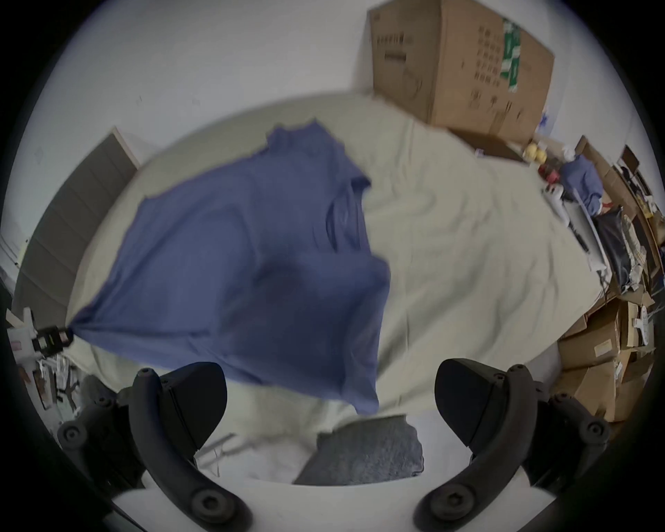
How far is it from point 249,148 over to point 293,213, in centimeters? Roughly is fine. ~32 cm
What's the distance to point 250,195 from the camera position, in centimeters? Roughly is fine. ~33 cm
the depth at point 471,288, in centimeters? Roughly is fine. ~21 cm
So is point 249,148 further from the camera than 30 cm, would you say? yep
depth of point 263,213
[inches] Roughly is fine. ~12 in
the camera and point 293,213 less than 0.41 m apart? yep
